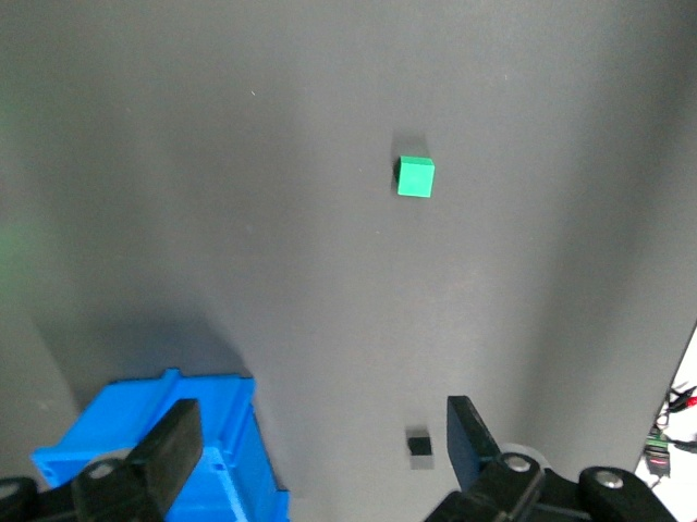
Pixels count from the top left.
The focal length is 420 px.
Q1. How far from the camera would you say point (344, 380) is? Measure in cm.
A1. That's 63.6cm.

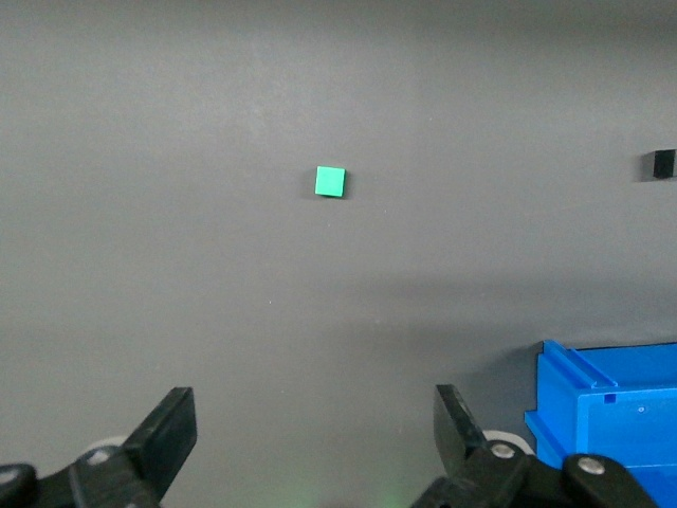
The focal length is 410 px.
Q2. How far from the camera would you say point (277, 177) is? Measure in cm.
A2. That's 56.6cm.

